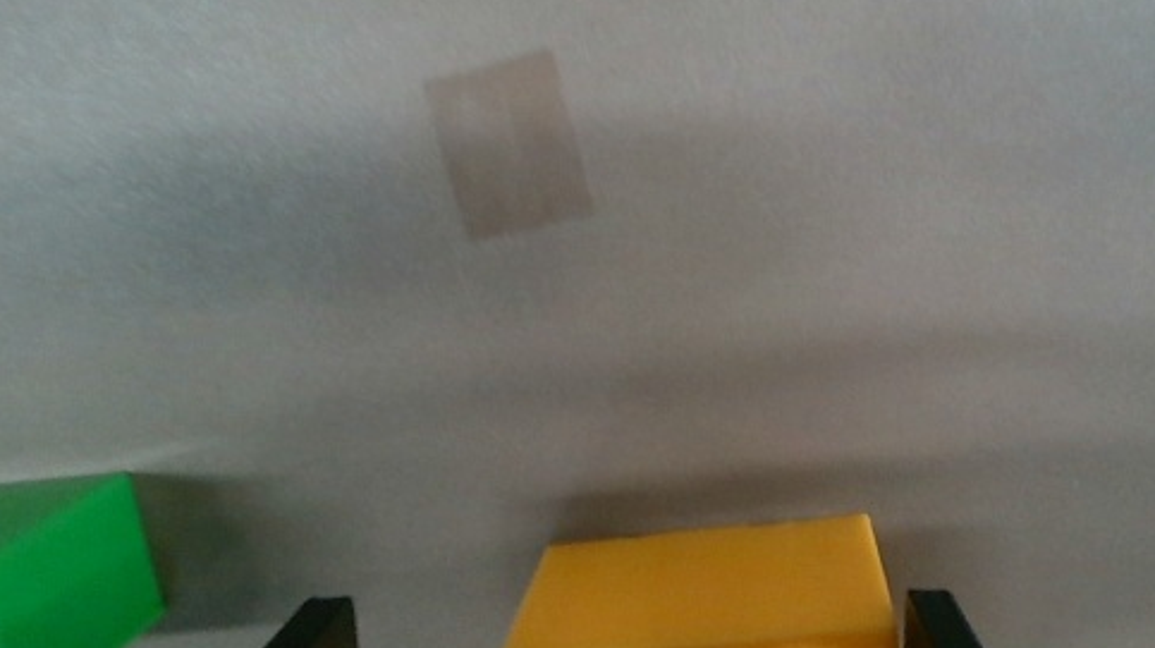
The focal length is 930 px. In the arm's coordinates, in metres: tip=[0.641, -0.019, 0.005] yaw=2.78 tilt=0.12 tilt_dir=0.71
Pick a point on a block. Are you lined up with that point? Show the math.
Block: pixel (709, 632)
Where the gripper would land: (635, 611)
Error right in the image ~ 0.014 m
Error up in the image ~ 0.008 m (measured in the arm's xy plane; from this camera angle, the point appears below the landing spot)
Image right, in the arm's axes = (cos(yaw), sin(yaw)) = (cos(2.78), sin(2.78)) = (-0.935, 0.354)
Image up, in the arm's axes = (-sin(yaw), cos(yaw)) = (-0.354, -0.935)
Move = error right * image right + error up * image up = 0.014 * (-0.935, 0.354) + 0.008 * (-0.354, -0.935) = (-0.016, -0.003) m
New position = tip + move = (0.641, -0.019) + (-0.016, -0.003) = (0.625, -0.022) m
Distance to move = sqrt((-0.016)**2 + (-0.003)**2) = 0.016 m
Lined up (within 0.02 m)? 0.016 < 0.02, so yes
